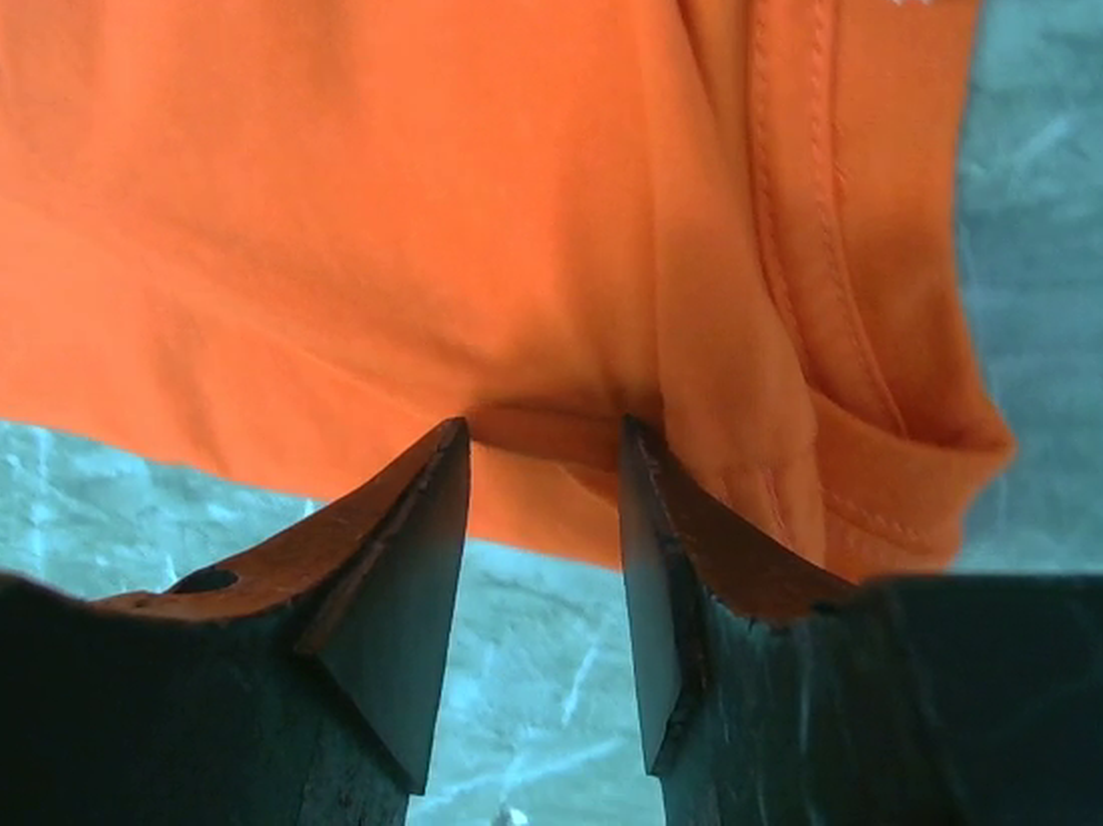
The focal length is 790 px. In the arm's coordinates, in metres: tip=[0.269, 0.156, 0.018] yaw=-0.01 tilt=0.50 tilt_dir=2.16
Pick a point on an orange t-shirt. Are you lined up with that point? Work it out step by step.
Orange t-shirt: pixel (309, 163)
Where the gripper would land: (550, 423)
Error right in the picture ≈ -0.044 m
Error up in the picture ≈ 0.048 m
Picture right, in the arm's axes = (cos(yaw), sin(yaw)) = (cos(-0.01), sin(-0.01)) = (1.000, -0.010)
Picture up, in the arm's axes = (-sin(yaw), cos(yaw)) = (0.010, 1.000)
Move = error right × picture right + error up × picture up = -0.044 × (1.000, -0.010) + 0.048 × (0.010, 1.000) = (-0.044, 0.048) m
New position = tip + move = (0.269, 0.156) + (-0.044, 0.048) = (0.225, 0.204) m
Distance to move = √((-0.044)² + 0.048²) = 0.065 m
Lined up (within 0.02 m)? 0.065 ≥ 0.02, so no
